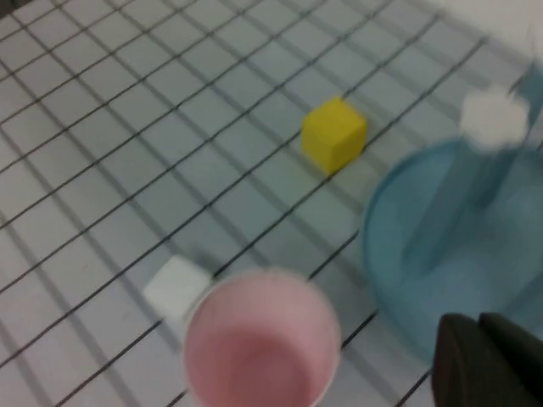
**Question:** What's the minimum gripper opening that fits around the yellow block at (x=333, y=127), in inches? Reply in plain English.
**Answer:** Looks like 2.0 inches.

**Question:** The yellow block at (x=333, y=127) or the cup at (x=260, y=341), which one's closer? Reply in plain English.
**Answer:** The cup is closer to the camera.

